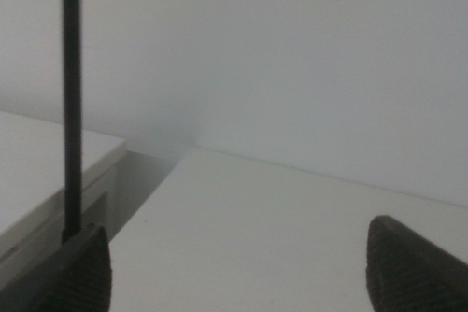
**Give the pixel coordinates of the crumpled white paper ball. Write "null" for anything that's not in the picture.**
null

